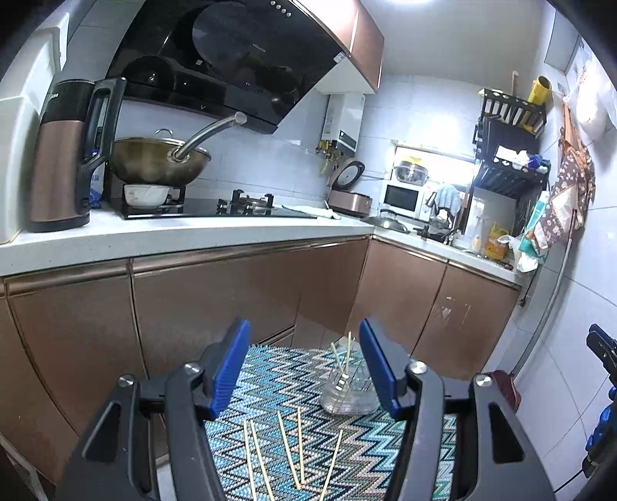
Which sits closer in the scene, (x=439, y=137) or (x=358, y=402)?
(x=358, y=402)

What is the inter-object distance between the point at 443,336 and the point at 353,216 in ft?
3.321

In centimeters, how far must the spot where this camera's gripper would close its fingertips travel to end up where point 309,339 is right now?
96.8

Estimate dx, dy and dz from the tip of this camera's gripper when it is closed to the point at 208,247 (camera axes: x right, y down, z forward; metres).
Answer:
(-0.198, -0.060, 0.323)

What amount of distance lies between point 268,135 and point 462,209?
4.495ft

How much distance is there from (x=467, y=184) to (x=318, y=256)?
136.7 centimetres

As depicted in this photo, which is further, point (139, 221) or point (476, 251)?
point (476, 251)

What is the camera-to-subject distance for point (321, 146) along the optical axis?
1532 mm

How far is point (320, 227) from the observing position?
791 mm

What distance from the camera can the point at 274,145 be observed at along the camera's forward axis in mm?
1236

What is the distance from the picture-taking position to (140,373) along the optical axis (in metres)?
0.377

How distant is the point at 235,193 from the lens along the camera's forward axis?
2.745ft

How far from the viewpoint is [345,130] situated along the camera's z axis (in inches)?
59.00

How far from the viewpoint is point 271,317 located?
0.732 m

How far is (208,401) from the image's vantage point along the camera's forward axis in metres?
0.065

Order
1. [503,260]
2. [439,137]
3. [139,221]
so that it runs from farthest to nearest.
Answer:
1. [439,137]
2. [503,260]
3. [139,221]

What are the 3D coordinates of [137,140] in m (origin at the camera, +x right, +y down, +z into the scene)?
(-0.380, -0.268, 0.383)

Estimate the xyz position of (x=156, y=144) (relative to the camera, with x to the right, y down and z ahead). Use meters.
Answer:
(-0.336, -0.260, 0.410)

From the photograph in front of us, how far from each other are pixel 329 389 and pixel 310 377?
0.413ft

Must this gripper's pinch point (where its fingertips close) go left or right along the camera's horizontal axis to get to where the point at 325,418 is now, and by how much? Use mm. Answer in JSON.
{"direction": "right", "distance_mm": 43}

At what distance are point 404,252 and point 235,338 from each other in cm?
121.7

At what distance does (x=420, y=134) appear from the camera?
4.962 ft

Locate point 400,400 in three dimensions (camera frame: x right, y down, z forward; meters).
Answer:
(0.033, 0.049, 0.067)

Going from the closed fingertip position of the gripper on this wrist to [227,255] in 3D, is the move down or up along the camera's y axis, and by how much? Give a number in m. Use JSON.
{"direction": "up", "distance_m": 0.044}

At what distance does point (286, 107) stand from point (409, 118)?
44.84 inches

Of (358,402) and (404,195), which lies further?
(404,195)

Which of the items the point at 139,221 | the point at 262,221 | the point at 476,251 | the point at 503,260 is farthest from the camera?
the point at 476,251
